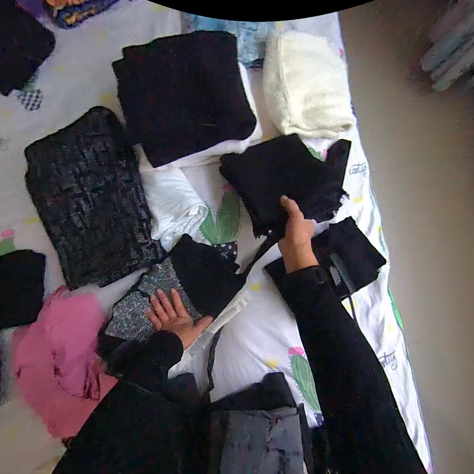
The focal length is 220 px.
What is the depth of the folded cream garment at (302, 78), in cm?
54.5
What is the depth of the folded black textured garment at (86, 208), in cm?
53.3
